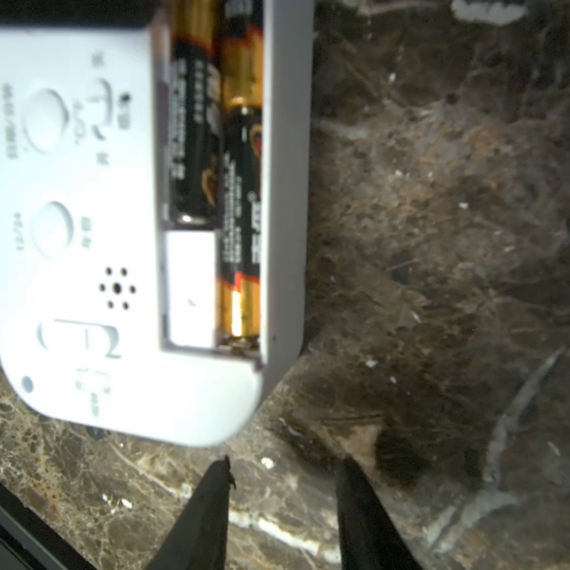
The lateral shift required before the jaws line up with the battery at (x=195, y=119) is 17 mm left.
From where the picture was taken, the battery at (x=195, y=119) is about 63 mm away.
